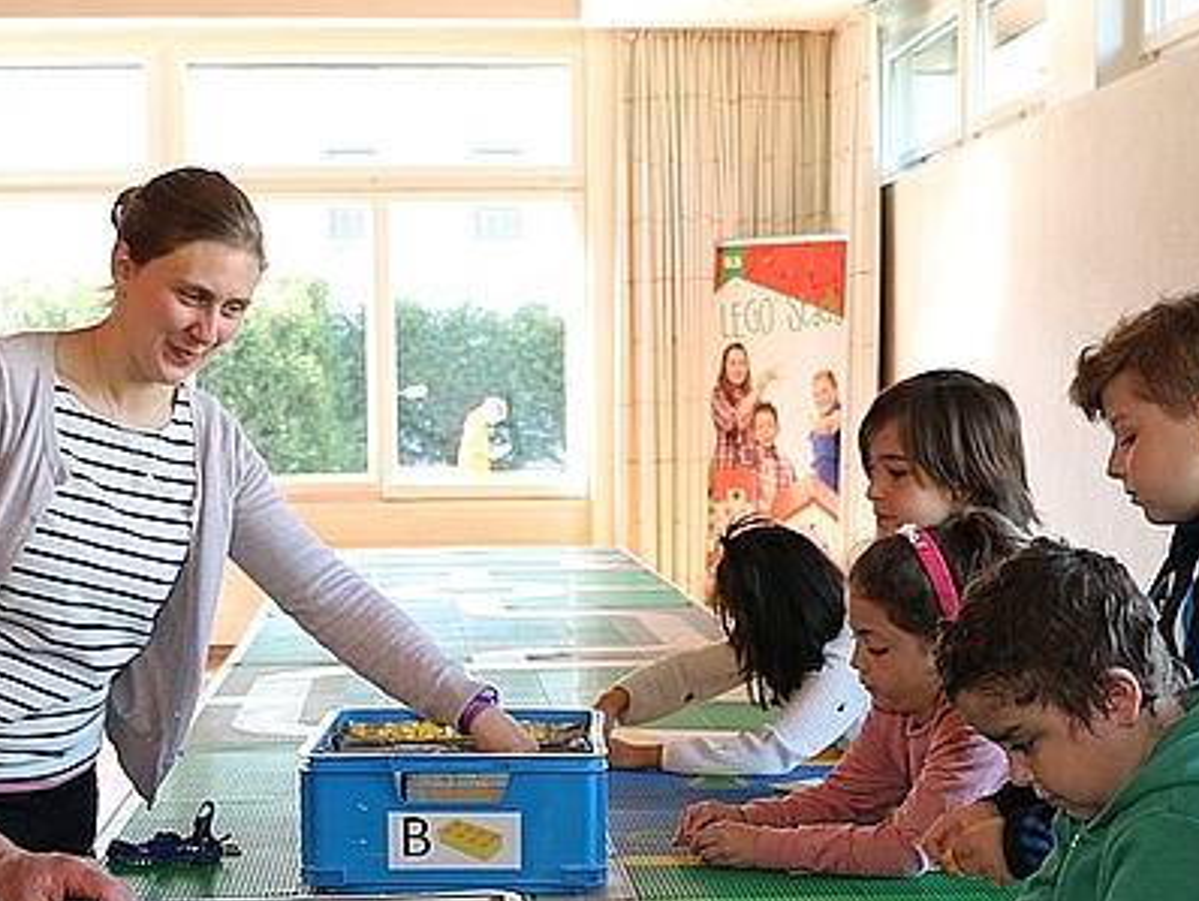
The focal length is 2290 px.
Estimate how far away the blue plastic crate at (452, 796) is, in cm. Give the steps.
Endpoints: (298, 800), (608, 800)
Real size ~ 29.5 cm
Size in pixels = 608 - 298 = 310 px
Distance from the camera = focal length * real size / size in pixels = 2290 * 29.5 / 310 = 217.9 cm
